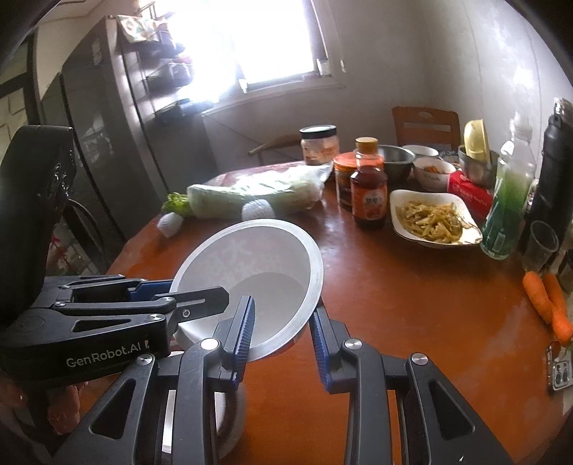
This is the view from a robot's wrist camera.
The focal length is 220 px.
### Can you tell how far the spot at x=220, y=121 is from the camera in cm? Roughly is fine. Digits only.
125

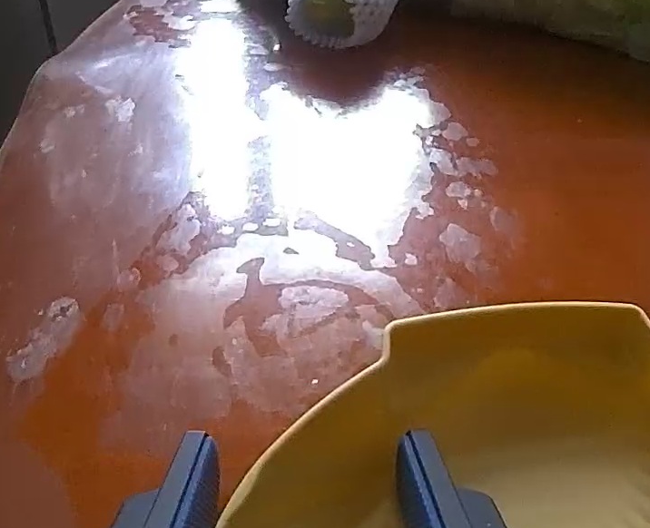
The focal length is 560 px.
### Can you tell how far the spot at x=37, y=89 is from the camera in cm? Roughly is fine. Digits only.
26

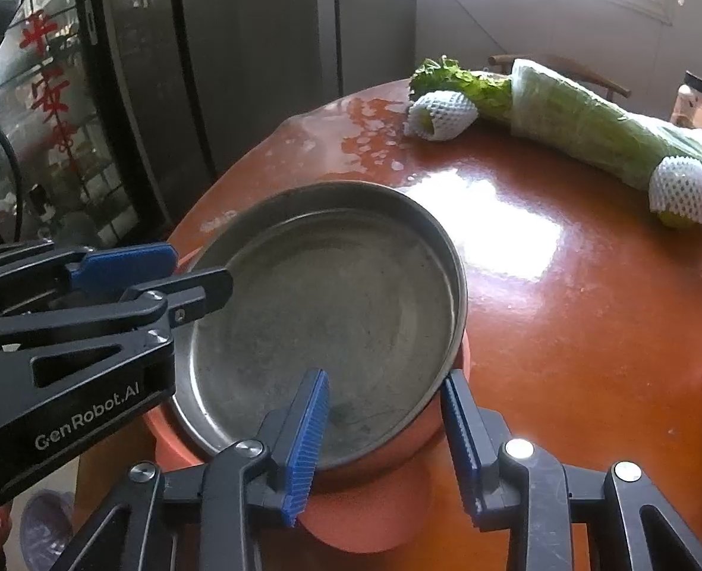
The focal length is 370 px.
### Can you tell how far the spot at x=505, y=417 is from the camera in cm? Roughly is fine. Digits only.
15

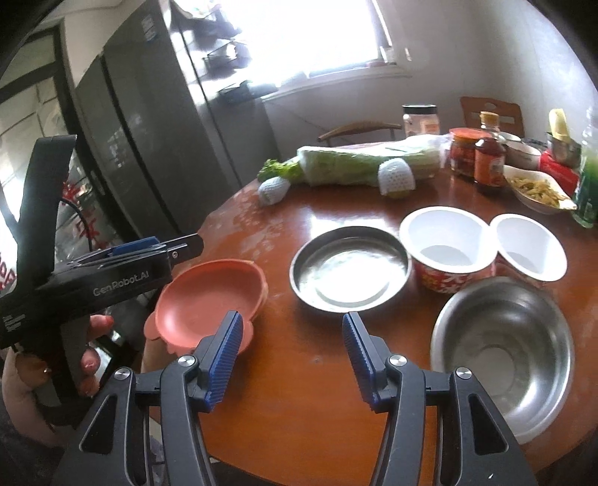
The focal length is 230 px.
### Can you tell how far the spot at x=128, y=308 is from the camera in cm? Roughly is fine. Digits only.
118

